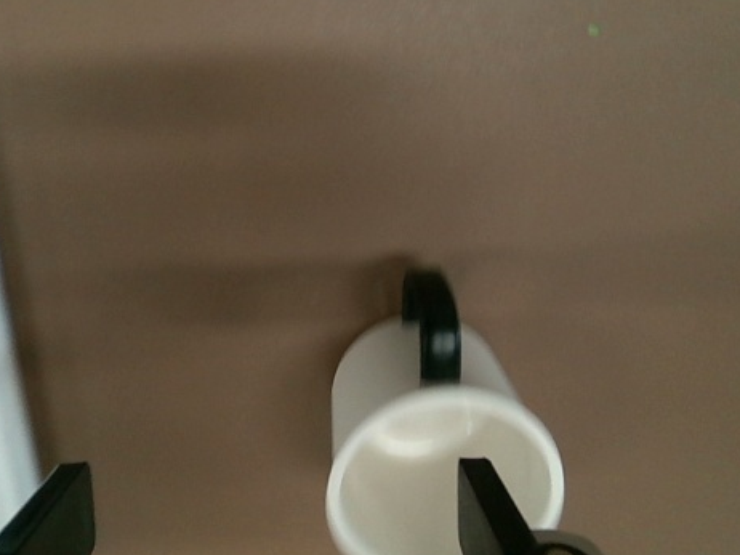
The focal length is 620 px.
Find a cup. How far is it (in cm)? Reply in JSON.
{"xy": [425, 398], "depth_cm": 24.4}
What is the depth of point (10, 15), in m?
0.277
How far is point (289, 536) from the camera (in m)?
0.359
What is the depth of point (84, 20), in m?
0.277
